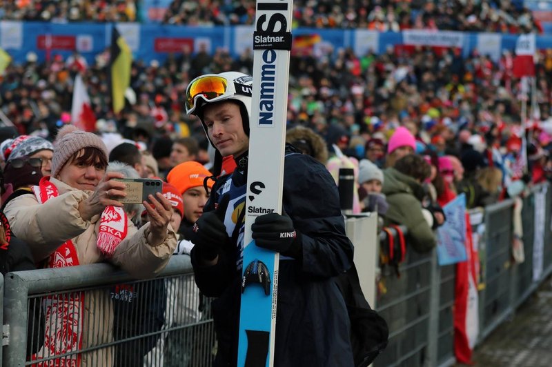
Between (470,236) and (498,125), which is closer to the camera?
(470,236)

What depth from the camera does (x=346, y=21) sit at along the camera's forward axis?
1382 inches

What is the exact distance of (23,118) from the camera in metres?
19.3

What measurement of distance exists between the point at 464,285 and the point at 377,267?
9.55ft

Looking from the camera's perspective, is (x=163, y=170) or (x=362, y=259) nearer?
(x=362, y=259)

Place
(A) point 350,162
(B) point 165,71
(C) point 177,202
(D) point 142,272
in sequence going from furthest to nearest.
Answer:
1. (B) point 165,71
2. (A) point 350,162
3. (C) point 177,202
4. (D) point 142,272

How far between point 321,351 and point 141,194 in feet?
2.87

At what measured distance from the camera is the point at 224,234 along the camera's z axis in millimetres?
3496

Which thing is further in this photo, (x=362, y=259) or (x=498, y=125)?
(x=498, y=125)

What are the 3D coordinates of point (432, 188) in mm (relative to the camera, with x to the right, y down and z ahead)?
(1463, 48, 9266)

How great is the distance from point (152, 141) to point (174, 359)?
7359mm

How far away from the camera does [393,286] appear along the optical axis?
6.76 metres

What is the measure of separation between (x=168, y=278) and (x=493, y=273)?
6926mm

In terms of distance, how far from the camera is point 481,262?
9891 millimetres

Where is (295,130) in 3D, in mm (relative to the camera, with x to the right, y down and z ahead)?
(142, -380, 7156)

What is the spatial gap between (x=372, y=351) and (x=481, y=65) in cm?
2877

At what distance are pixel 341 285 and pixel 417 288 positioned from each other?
3.80m

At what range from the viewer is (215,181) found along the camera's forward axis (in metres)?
3.96

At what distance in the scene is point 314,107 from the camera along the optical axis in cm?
2628

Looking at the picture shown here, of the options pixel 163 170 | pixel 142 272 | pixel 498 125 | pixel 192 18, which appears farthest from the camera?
pixel 192 18

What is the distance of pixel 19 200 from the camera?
413 centimetres

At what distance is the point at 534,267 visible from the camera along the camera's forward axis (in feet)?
44.7

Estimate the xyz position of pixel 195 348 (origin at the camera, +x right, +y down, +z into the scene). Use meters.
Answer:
(-0.37, 0.77, 4.61)
